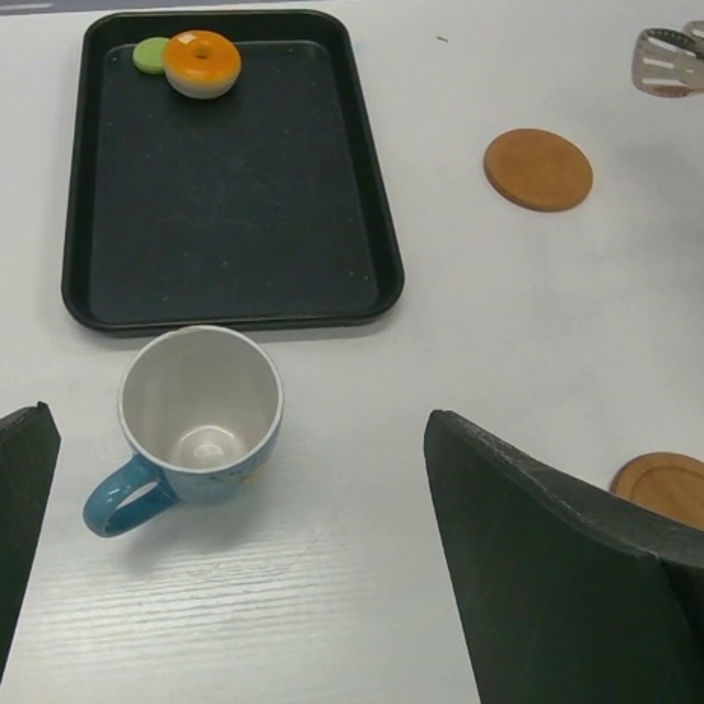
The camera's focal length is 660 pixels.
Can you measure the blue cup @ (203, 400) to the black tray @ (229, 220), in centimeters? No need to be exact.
18 centimeters

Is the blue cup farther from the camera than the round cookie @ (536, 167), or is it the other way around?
the round cookie

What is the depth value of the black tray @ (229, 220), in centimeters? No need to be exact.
51 centimeters

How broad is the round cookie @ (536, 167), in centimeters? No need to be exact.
9 centimeters

